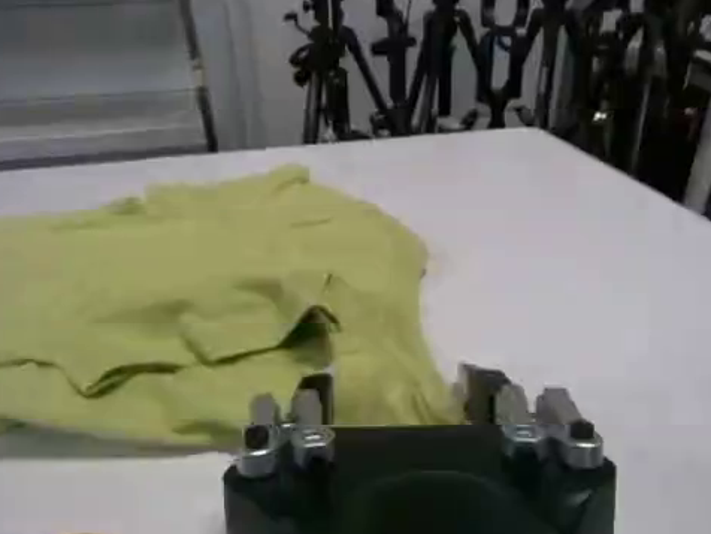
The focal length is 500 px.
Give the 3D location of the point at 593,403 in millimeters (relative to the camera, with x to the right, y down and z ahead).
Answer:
(107, 61, 213)

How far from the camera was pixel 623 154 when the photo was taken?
120.3 centimetres

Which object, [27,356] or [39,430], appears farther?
[27,356]

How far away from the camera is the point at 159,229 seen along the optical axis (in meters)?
0.41

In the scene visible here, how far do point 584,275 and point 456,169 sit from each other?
0.757ft

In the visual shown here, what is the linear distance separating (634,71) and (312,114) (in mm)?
812

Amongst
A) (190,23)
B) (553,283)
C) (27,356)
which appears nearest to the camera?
(27,356)

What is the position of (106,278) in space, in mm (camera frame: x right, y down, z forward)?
(-165, 8, 340)

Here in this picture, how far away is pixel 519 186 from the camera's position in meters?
0.46

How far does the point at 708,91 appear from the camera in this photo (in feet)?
3.80

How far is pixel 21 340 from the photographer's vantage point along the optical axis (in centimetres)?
28.0

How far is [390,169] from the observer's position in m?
0.52

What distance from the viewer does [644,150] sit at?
119.7cm

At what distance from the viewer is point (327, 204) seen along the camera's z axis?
43.2 cm

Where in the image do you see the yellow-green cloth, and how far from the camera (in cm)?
[163,299], 28.6 cm

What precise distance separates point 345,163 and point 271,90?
1.06 meters

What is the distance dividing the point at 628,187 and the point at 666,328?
0.23 meters

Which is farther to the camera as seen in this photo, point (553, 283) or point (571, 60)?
point (571, 60)
